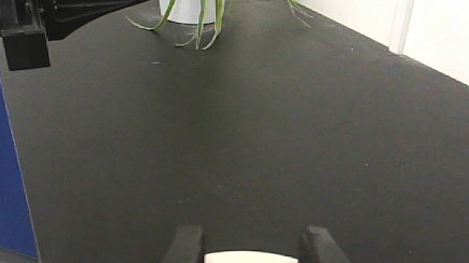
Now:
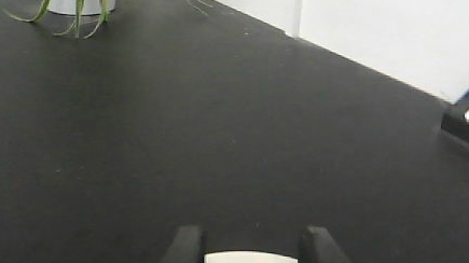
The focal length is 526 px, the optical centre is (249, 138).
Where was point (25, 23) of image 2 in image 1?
[146, 31]
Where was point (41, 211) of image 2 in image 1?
[215, 224]
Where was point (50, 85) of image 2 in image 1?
[187, 98]
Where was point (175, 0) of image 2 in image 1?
[276, 9]
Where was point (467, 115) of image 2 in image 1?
out of view
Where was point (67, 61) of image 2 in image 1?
[196, 74]
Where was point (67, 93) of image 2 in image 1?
[204, 106]
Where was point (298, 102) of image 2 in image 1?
[417, 126]
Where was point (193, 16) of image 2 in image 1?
[297, 28]
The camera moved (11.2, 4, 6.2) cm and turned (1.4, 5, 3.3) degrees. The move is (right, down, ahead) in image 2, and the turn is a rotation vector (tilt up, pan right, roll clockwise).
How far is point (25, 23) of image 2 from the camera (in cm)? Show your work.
In image 1: (146, 31)
Lens distortion: small
Without the rotation = (146, 31) rotated by (-1.4, -5, -3.3) degrees = (92, 50)
Shift in x = 92 − 25 = 67 px
Pixels from centre = 92 − 249 = -157 px
Depth = (focal length × move right − pixels from centre × move ahead) / shift = (526 × 11.2 − (-157) × 6.2) / 67 = (5891.2 − (-973.4)) / 67 = 6864.6 / 67 = 102.5 cm
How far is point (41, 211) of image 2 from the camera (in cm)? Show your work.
In image 1: (215, 224)
Lens distortion: small
Without the rotation = (215, 224) rotated by (-1.4, -5, -3.3) degrees = (174, 241)
Shift in x = 174 − 41 = 133 px
Pixels from centre = 174 − 249 = -75 px
Depth = (focal length × move right − pixels from centre × move ahead) / shift = (526 × 11.2 − (-75) × 6.2) / 133 = (5891.2 − (-465)) / 133 = 6356.2 / 133 = 47.8 cm
